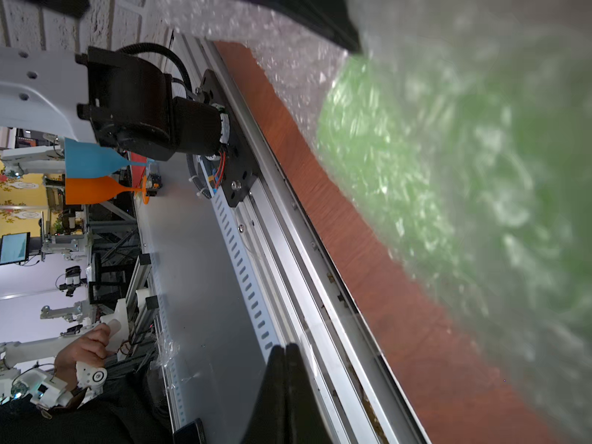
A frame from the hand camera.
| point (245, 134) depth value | 0.289 metres |
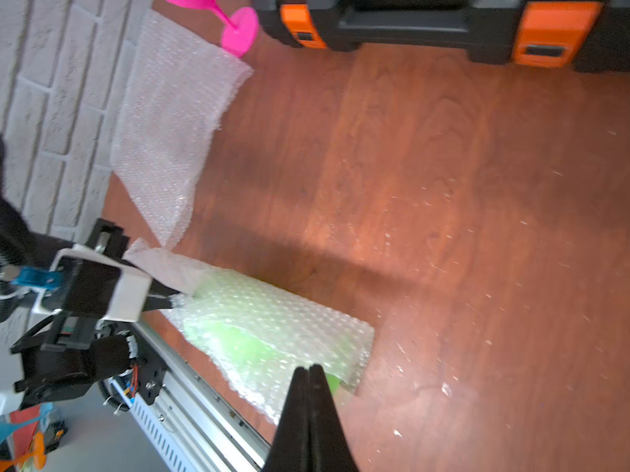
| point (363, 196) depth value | 0.286 metres |
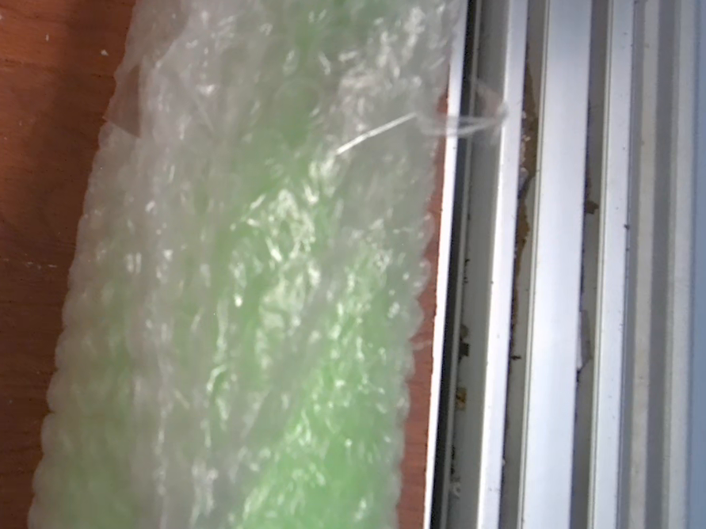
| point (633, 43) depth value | 0.272 metres |
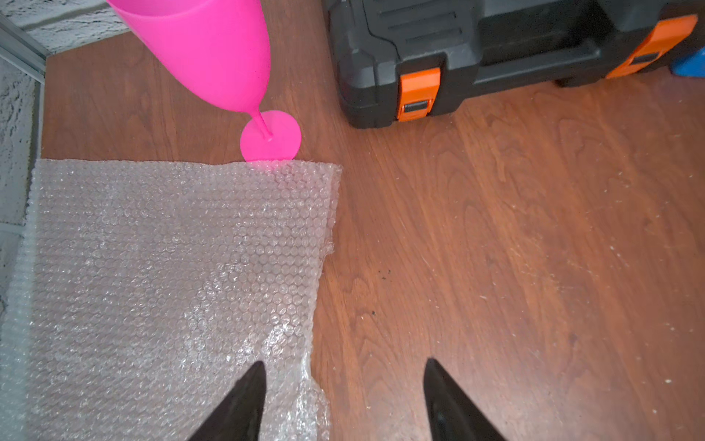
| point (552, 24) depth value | 0.238 metres |
